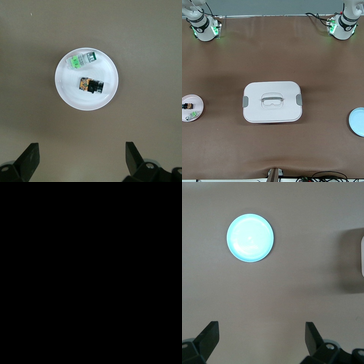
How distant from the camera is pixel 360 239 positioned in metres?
0.58

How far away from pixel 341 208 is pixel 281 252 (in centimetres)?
28.4

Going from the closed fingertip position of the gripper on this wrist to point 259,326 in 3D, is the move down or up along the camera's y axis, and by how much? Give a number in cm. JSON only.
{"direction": "down", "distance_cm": 16.9}

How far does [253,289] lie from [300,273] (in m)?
0.21

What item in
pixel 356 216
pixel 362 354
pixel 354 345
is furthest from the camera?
pixel 354 345

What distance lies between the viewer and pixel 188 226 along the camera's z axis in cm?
59.8

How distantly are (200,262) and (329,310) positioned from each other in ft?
1.91

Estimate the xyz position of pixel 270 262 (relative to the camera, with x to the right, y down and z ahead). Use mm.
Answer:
(-12, -44, 602)

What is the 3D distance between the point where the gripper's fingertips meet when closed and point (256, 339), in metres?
0.54

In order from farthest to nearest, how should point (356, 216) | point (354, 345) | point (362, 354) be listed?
1. point (354, 345)
2. point (356, 216)
3. point (362, 354)

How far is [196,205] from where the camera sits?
586 mm

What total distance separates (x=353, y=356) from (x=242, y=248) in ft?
1.80

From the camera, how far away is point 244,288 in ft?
2.03

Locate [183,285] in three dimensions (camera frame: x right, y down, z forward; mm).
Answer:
(-388, 54, 629)

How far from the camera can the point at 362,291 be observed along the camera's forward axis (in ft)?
1.97

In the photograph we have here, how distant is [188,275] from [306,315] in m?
0.53

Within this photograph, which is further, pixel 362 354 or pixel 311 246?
pixel 311 246

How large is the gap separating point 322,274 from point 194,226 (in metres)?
0.56

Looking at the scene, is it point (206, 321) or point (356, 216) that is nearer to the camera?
point (356, 216)

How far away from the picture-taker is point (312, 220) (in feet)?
1.89

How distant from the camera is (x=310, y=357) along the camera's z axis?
0.09 metres

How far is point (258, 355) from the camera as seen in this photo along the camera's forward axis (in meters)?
0.66

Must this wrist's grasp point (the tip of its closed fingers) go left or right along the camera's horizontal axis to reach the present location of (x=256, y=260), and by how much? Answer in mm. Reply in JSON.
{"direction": "left", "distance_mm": 55}

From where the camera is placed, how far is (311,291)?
1.999 ft

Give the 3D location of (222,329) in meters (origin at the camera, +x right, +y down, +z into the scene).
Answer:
(-0.222, 0.251, 0.646)

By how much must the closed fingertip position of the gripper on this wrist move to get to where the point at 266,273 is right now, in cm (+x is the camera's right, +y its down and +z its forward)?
(-1.2, -6.2, 44.4)

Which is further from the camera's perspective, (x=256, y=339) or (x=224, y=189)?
(x=256, y=339)
